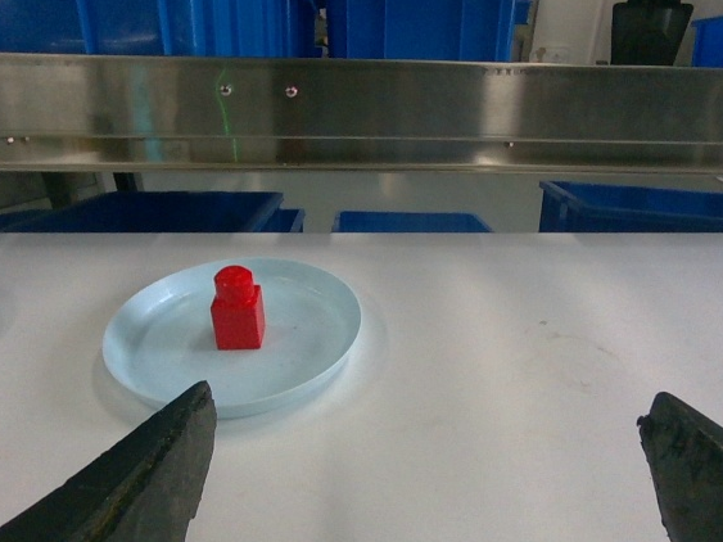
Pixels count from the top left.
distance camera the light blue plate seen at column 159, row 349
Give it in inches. The camera is 14.6 in from the light blue plate seen at column 159, row 349.
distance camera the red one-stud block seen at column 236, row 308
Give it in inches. The camera is 14.0 in from the red one-stud block seen at column 236, row 308.
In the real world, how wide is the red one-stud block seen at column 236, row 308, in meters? That'd be about 0.035 m.
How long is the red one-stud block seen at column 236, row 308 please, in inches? Maybe 2.4 in.
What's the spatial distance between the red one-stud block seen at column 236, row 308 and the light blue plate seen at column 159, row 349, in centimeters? Estimated: 7.0 cm.
